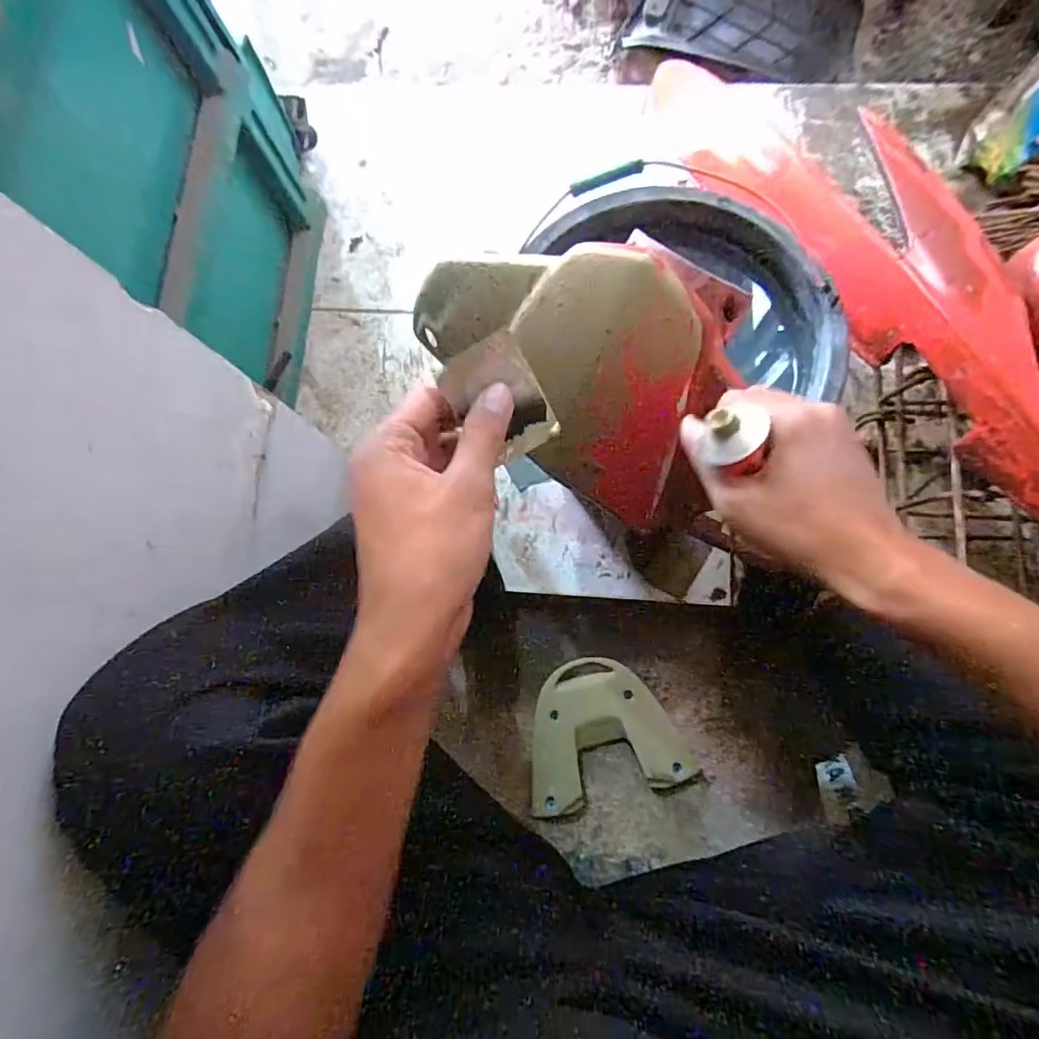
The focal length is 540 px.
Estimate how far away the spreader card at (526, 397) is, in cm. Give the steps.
Edge pixels: (468, 347), (525, 455)
Real size ≈ 6.1 cm
Size in the image = sqrt((525 - 468)^2 + (455 - 347)^2) = 122 px
Depth = focal length * real size / size in the image = 540 * 6.1 / 122 = 27.0 cm
